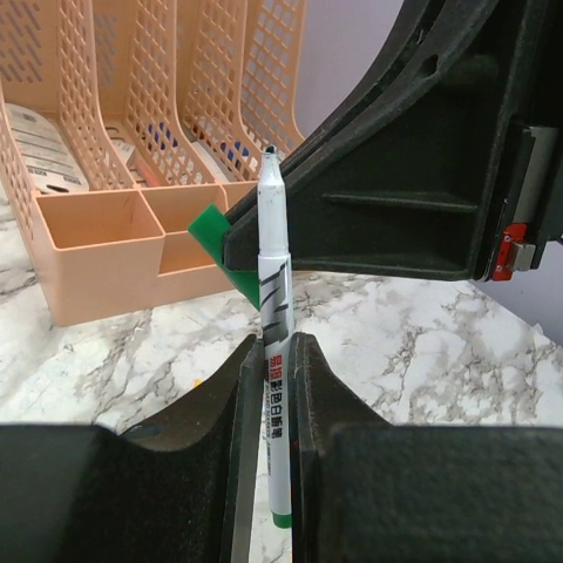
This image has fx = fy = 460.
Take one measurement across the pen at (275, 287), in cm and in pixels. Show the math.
Actual size ≈ 12.6 cm
Opposite edges: (269, 148), (286, 526)
Apparent size = √((286 − 269)² + (526 − 148)²) = 378 px
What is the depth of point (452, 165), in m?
0.147
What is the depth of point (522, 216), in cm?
14.1
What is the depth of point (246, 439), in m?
0.099
